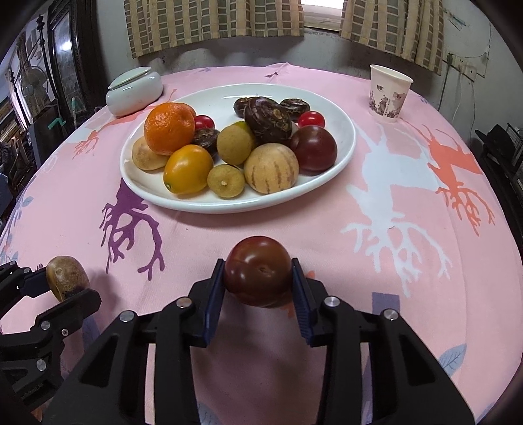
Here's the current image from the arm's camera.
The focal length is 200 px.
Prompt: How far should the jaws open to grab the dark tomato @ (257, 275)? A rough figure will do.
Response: around 4 centimetres

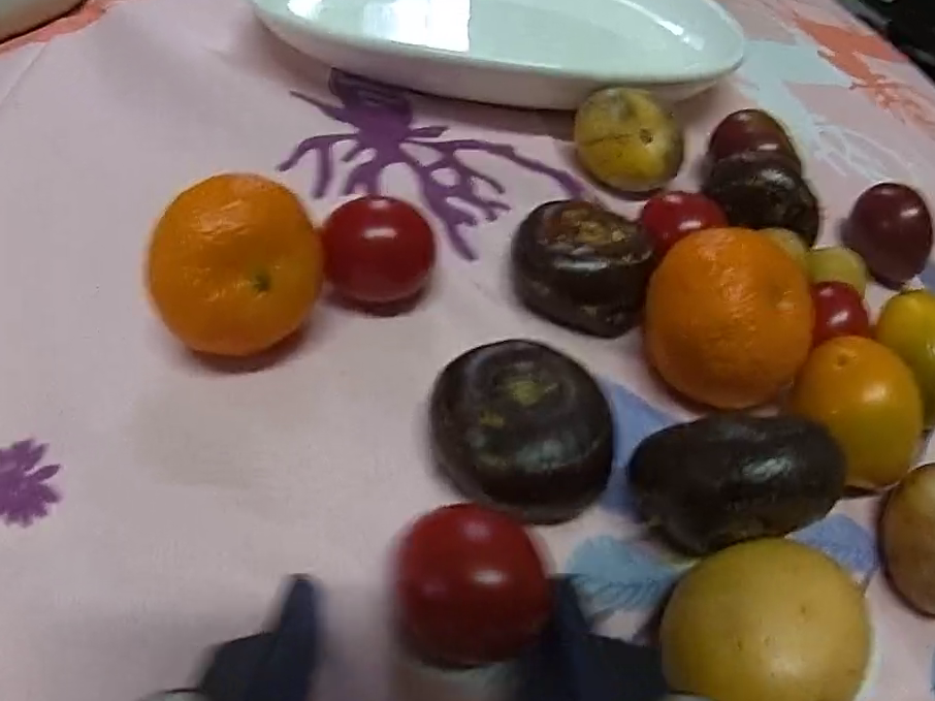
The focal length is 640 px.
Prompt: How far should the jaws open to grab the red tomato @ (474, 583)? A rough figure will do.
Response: around 3 centimetres

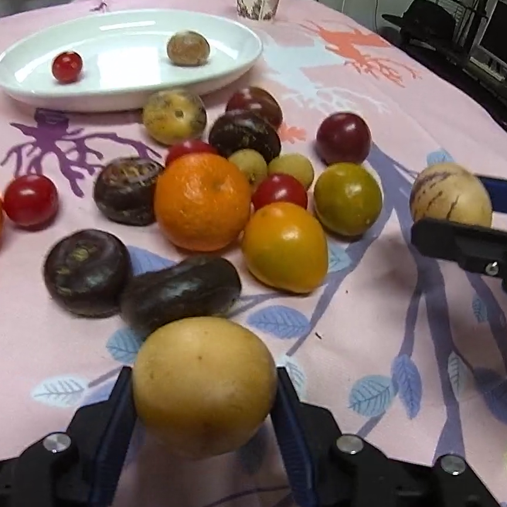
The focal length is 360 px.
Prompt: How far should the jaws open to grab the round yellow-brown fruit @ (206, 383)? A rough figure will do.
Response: around 4 centimetres

